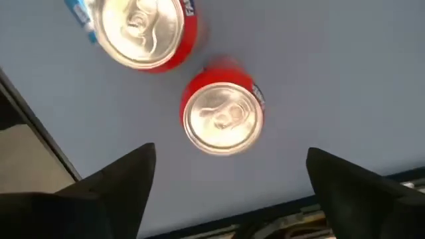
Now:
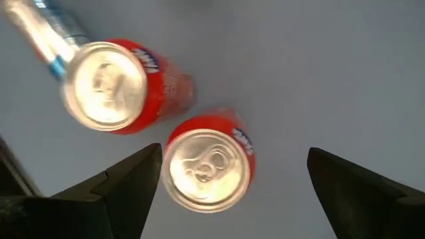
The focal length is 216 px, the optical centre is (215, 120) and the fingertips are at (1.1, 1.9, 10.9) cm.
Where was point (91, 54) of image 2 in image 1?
out of view
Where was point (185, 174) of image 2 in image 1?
[204, 122]
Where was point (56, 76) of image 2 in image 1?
out of view
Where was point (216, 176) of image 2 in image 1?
[231, 125]
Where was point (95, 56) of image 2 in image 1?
out of view
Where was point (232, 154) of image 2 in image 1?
[248, 107]
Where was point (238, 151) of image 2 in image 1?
[255, 105]
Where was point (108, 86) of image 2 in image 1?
[141, 21]
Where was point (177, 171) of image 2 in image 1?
[196, 119]
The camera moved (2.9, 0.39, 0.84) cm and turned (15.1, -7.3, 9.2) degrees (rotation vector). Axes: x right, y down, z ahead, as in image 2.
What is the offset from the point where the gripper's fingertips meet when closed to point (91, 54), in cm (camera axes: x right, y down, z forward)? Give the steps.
Match in image 1: out of view, so can't triangulate
Depth ≈ 11.3 cm
Right of the camera = (x − centre x) × depth / focal length = (91 − 215) × 11.3 / 216 = -6.5 cm
Down from the camera = (y − centre y) × depth / focal length = (54 − 120) × 11.3 / 216 = -3.5 cm
From the fingertips = (right, down, depth) − fingertips = (-6.5, -3.5, 11.3) − (1.1, 1.9, 10.9) = (-7.6, -5.4, 0.4) cm
Between the fingers? no
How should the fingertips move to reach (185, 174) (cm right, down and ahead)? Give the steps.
Match in image 1: (204, 122)
Lens distortion: small
Without the rotation = (204, 122) rotated by (-15.1, 7.3, -9.2) degrees = (237, 180)
Disparity in x = 237 − 185 = 52 px
Pixels from centre = 237 − 215 = 22 px
Depth = (focal length × move right − pixels from centre × move ahead) / disparity = (216 × 2.9 − 22 × 0.84) / 52 = (626.4 − 18.48) / 52 = 607.92 / 52 = 11.7 cm
Right of the camera = (x − centre x) × depth / focal length = (185 − 215) × 11.7 / 216 = -1.6 cm
Down from the camera = (y − centre y) × depth / focal length = (174 − 120) × 11.7 / 216 = 2.9 cm
From the fingertips = (right, down, depth) − fingertips = (-1.6, 2.9, 11.7) − (1.1, 1.9, 10.9) = (-2.7, 1.0, 0.8) cm
Between the fingers? maybe
